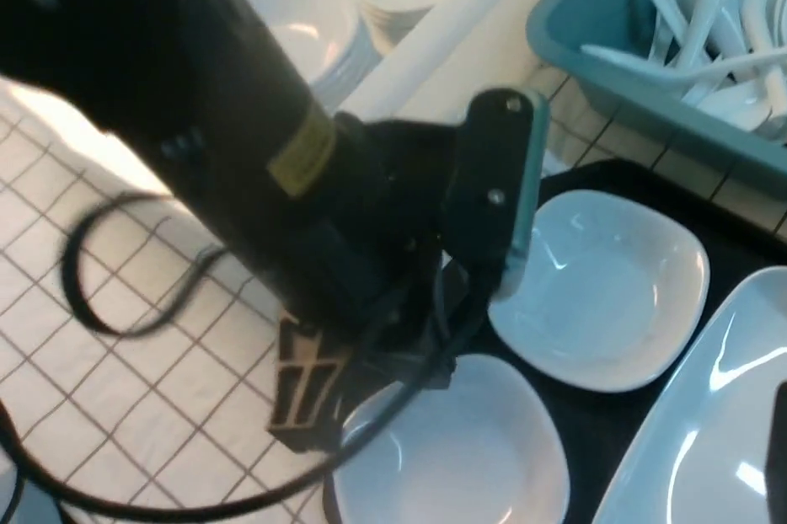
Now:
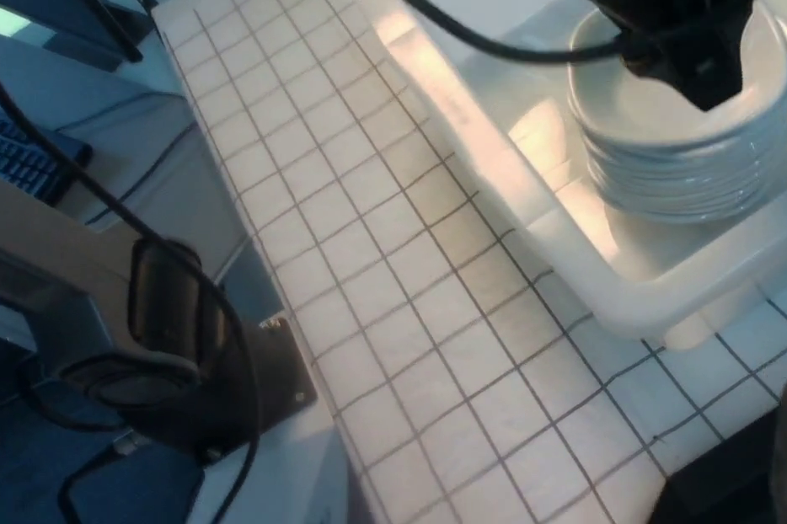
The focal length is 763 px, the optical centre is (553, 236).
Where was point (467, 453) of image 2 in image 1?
[160, 432]
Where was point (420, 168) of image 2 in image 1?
[58, 189]
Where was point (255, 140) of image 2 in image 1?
out of view
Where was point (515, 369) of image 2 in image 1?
[193, 341]
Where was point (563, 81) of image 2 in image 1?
hidden
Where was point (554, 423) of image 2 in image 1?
[240, 375]
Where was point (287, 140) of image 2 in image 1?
out of view
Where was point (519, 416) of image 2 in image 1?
[205, 381]
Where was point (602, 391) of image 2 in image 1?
hidden
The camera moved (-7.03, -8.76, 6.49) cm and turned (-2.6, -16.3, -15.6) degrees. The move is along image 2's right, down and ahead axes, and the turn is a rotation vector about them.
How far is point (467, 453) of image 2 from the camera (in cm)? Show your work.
Same point in image 1: (160, 432)
Lens distortion: small
Without the rotation = (160, 432) rotated by (2.6, 16.3, 15.6) degrees = (377, 305)
Parallax in y = 305 - 453 = -148 px
Pixels from centre = 305 - 236 = 69 px
Depth = (focal length * move down - pixels from centre * move ahead) / parallax = (763 * (-8.76) - 69 * 6.49) / (-148) = (-6683.88 - 447.81) / (-148) = -7131.69 / (-148) = 48.2 cm
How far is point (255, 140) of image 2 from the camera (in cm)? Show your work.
Same point in image 1: out of view, so can't triangulate
Estimated depth: about 67.0 cm
